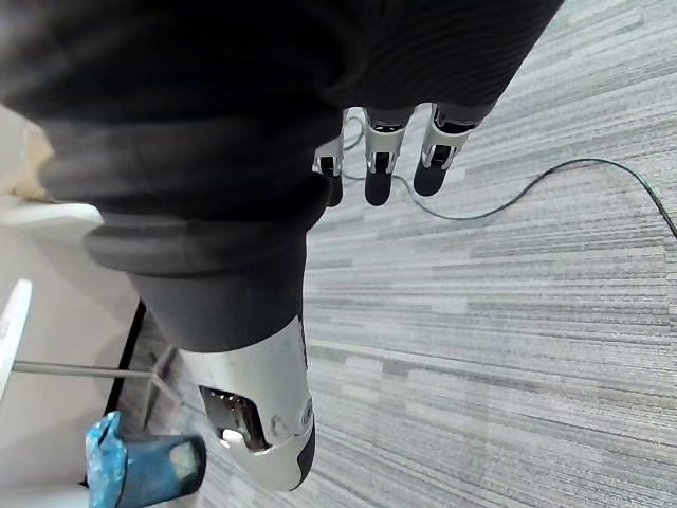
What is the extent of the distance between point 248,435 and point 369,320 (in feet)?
2.472

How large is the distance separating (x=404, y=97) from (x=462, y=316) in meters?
0.668

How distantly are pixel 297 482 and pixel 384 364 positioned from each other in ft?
2.243

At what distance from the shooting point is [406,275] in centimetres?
80.2

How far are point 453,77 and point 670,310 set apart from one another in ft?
2.113

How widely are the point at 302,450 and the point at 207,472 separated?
49.05 inches

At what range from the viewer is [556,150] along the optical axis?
2.162 ft

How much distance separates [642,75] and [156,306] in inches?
35.51

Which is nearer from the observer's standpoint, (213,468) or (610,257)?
(610,257)

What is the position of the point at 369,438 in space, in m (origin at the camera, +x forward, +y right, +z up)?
(0.731, 0.091, -0.398)

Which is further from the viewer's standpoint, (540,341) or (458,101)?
(540,341)

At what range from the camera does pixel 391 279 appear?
32.53 inches

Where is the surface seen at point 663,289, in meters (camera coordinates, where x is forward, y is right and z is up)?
(0.490, 0.523, -0.038)

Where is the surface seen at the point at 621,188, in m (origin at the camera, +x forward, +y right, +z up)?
(0.566, 0.523, 0.137)

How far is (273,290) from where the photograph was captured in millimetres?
71

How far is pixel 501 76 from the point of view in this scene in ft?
0.269

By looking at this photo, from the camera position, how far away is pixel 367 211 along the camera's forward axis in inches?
38.16

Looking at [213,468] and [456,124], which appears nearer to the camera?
[456,124]

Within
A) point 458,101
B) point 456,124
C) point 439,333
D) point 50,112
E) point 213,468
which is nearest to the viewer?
point 50,112

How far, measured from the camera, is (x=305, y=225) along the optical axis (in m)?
0.069

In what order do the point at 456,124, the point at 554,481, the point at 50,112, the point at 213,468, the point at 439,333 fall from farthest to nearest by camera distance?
the point at 213,468
the point at 439,333
the point at 554,481
the point at 456,124
the point at 50,112

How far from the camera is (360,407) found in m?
0.773

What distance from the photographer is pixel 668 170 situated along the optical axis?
528 mm
